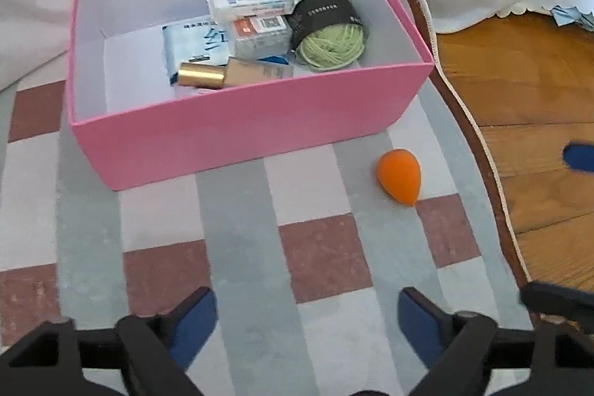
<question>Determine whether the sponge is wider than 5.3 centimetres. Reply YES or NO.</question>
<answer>NO</answer>
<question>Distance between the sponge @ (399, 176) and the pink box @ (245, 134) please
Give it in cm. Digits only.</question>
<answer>14</answer>
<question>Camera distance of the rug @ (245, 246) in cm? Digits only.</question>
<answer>32</answer>
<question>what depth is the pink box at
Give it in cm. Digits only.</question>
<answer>31</answer>
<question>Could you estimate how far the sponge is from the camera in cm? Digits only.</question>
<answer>34</answer>
